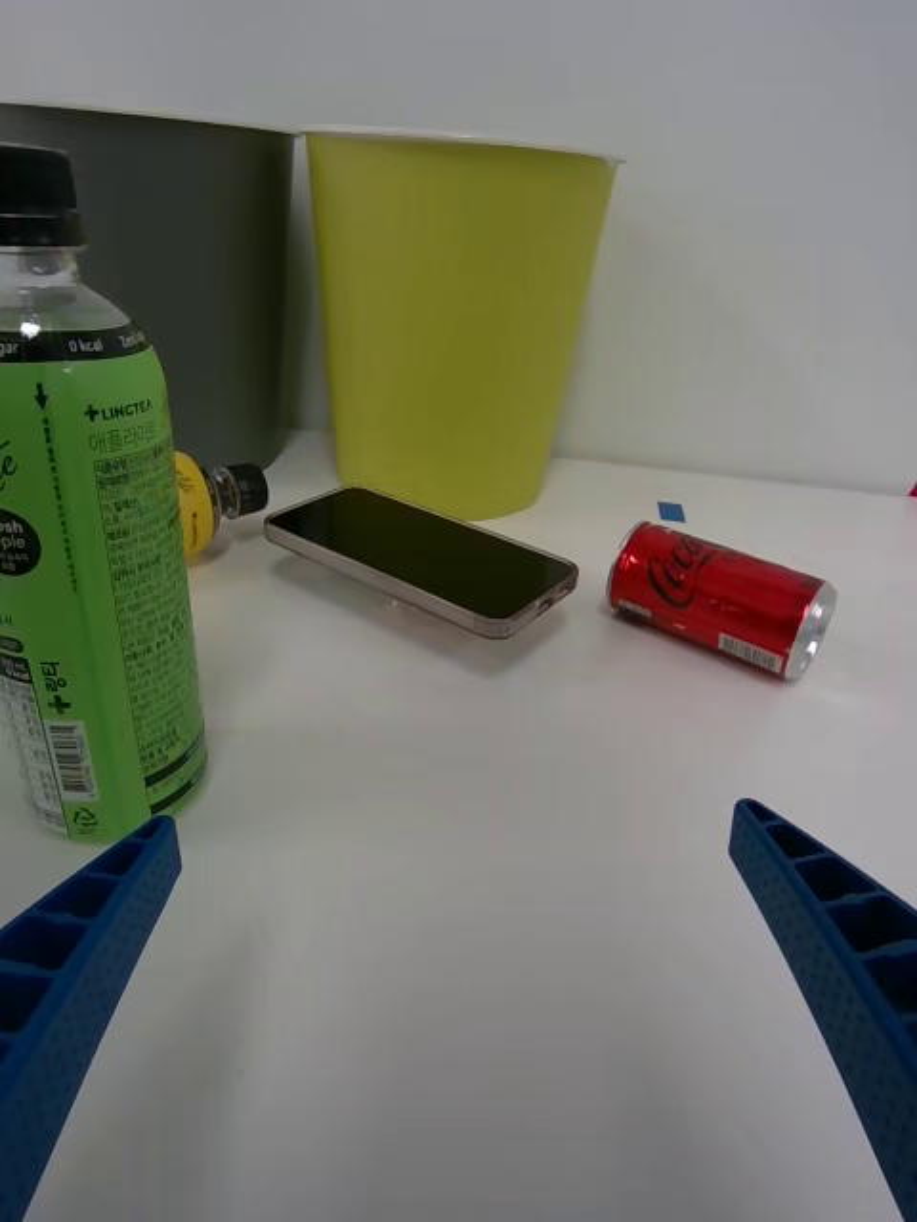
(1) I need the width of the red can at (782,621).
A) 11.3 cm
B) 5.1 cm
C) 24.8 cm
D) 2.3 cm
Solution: B
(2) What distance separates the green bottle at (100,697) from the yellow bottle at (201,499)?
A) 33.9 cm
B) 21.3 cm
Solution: B
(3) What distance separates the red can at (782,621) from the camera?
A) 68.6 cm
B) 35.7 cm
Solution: B
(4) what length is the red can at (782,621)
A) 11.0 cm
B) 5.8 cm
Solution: A
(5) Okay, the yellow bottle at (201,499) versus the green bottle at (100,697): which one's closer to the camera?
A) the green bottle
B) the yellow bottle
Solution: A
